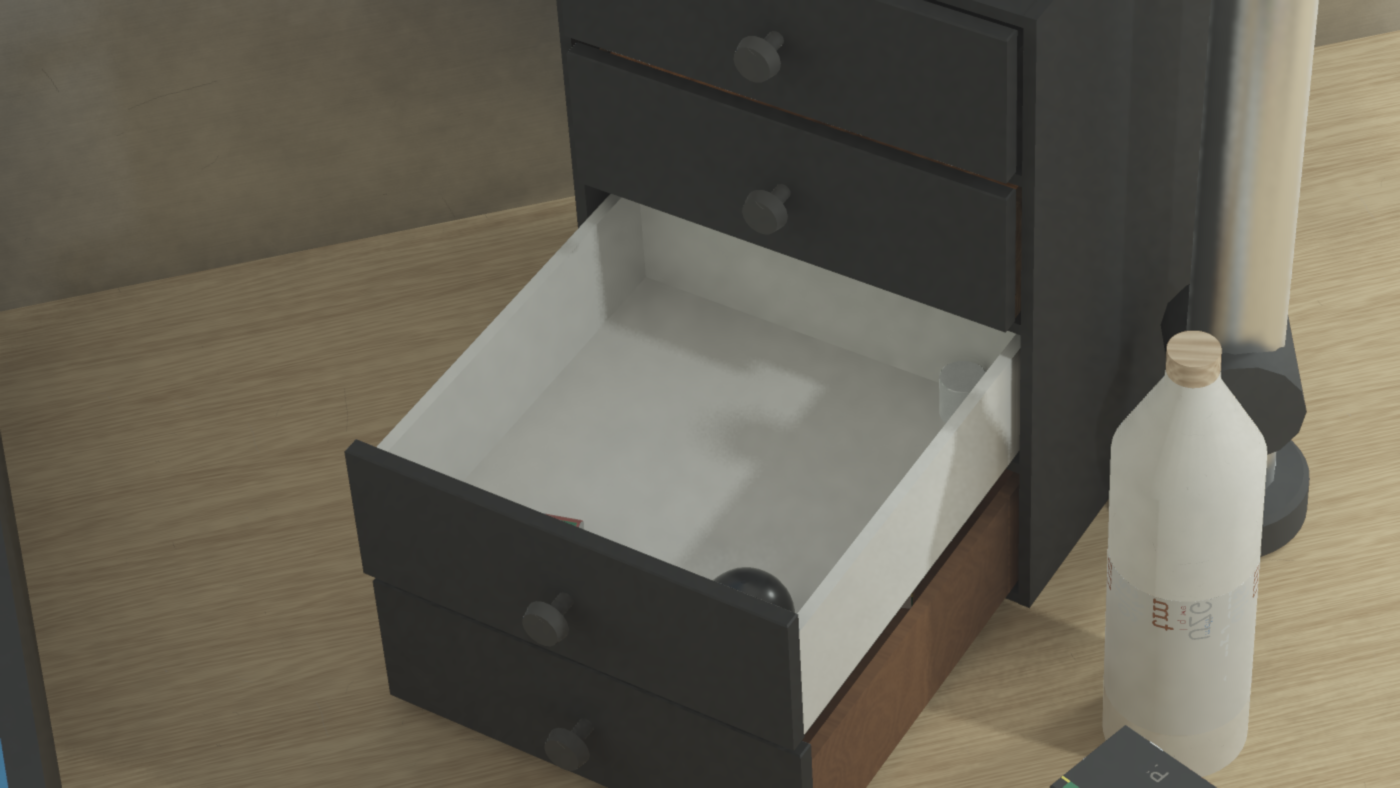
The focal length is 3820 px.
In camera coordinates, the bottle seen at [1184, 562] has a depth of 217 cm.
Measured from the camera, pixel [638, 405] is 238 cm away.
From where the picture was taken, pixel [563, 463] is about 234 cm away.
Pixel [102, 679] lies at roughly 240 cm from the camera.
